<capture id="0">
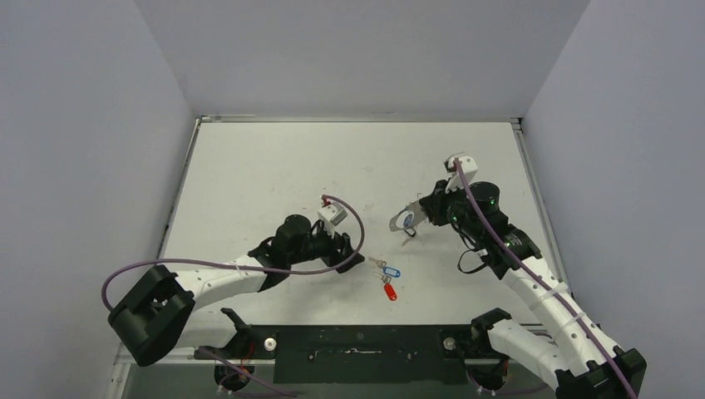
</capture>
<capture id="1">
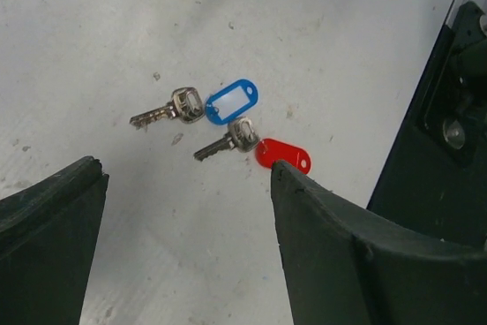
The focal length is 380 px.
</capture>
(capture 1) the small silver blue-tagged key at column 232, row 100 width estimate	2.2 cm
